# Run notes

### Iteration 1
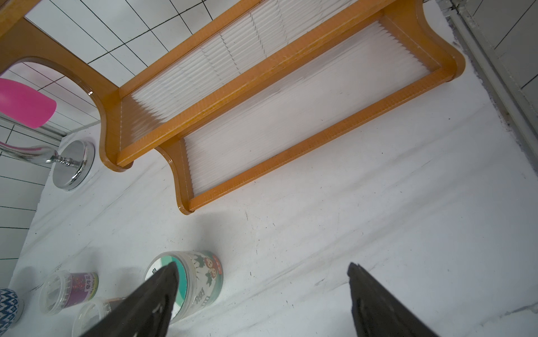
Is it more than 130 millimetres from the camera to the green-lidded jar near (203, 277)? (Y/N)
Y

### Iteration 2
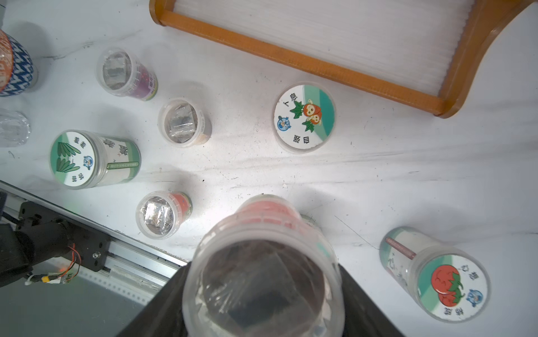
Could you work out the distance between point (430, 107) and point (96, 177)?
505 millimetres
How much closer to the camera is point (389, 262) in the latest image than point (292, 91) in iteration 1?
101 millimetres

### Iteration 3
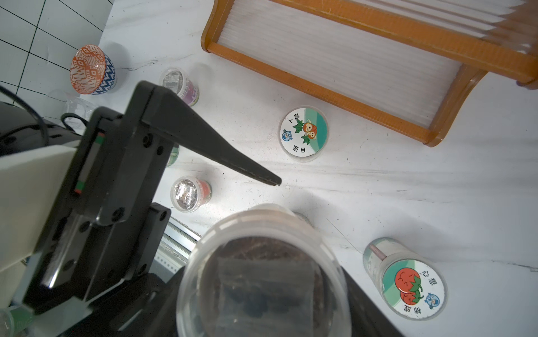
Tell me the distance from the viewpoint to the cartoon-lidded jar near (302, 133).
306 millimetres

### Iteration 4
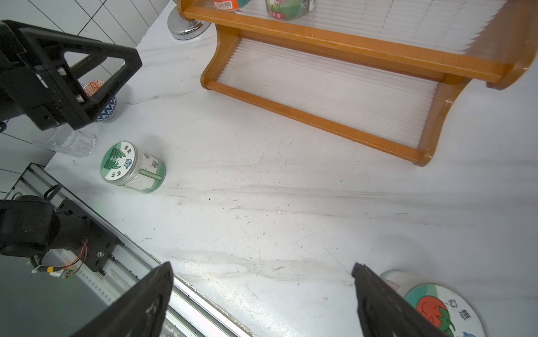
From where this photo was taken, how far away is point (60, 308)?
380 millimetres
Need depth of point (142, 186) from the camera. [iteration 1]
451 millimetres
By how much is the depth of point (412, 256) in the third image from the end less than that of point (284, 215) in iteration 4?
108 millimetres

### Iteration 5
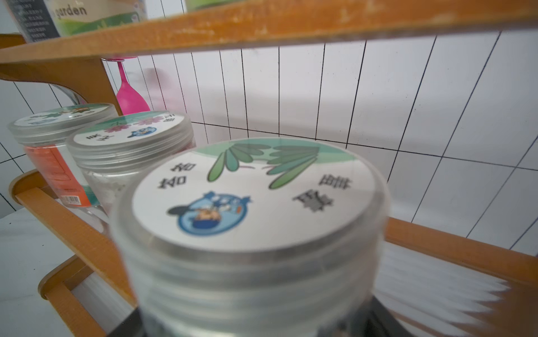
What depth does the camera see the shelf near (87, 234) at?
170 millimetres
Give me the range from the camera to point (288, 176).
73 millimetres
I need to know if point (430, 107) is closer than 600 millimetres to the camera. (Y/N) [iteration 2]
Y
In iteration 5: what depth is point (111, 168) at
123 millimetres
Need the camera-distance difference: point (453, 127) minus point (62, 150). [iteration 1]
-368 millimetres
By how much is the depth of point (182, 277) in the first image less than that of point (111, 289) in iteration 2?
122 millimetres
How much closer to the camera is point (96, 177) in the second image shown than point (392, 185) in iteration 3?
72 millimetres
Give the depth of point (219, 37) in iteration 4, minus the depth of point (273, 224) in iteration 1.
143 millimetres
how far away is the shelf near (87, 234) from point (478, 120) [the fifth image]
471 millimetres
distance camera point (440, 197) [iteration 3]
331 millimetres
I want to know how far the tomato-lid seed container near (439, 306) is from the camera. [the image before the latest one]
207 millimetres
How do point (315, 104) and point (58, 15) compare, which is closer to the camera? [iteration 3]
point (315, 104)
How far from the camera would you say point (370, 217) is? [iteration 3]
356 millimetres
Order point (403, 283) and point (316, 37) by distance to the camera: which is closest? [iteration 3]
point (403, 283)
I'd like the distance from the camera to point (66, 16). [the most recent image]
110 millimetres
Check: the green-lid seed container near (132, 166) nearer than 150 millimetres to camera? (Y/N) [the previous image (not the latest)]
N
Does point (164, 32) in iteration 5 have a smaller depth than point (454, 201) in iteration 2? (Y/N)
Y
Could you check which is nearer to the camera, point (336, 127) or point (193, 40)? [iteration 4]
point (336, 127)
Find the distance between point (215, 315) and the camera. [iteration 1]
302 millimetres
